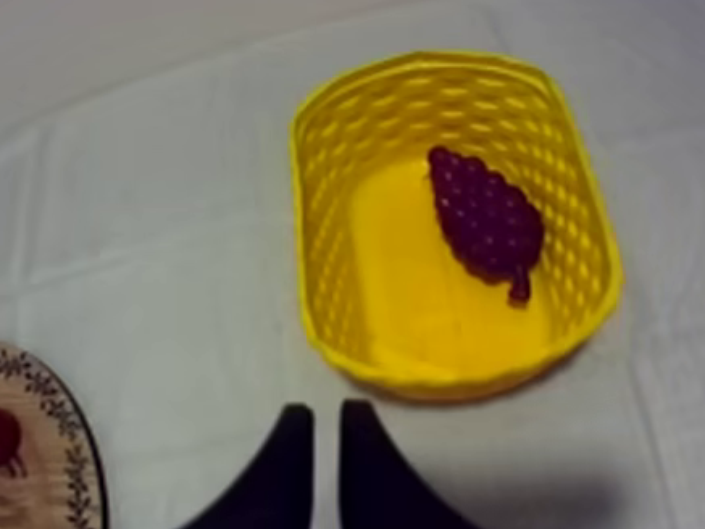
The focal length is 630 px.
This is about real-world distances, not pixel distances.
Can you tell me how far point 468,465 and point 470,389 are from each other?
76mm

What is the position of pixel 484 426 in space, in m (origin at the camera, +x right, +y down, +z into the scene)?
(0.086, 0.105, 0.394)

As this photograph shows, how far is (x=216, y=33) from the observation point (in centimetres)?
56.4

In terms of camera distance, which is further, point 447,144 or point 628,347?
point 447,144

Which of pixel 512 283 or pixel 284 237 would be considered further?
pixel 284 237

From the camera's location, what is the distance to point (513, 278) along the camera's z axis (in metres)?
0.408

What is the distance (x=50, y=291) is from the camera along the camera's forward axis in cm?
48.9

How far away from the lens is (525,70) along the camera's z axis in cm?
38.5

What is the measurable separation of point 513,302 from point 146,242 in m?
0.292

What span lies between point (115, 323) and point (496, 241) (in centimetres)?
29.3

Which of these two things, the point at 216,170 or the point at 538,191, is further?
the point at 216,170

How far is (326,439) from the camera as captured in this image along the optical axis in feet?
1.335

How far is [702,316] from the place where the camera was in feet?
1.312

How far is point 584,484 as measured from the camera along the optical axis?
36.6 cm

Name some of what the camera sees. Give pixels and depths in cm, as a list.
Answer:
- yellow basket [436,65]: 40.2 cm

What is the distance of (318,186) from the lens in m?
0.419

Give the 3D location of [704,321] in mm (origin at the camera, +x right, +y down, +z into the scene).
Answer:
(252, 40, 398)

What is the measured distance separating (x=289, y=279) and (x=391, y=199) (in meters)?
0.098
